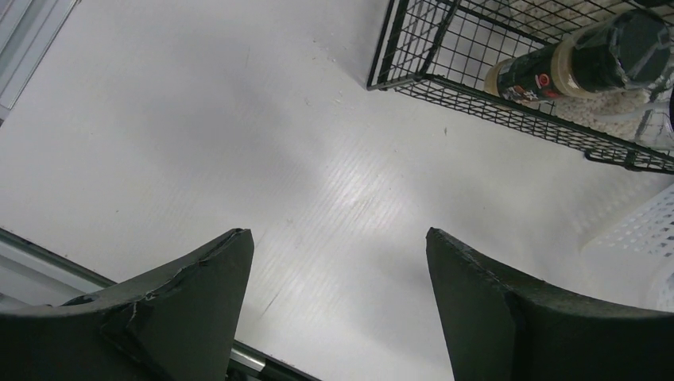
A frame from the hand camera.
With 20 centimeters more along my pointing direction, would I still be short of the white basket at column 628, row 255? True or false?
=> False.
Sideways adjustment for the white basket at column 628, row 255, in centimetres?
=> 33.0 centimeters to the right.
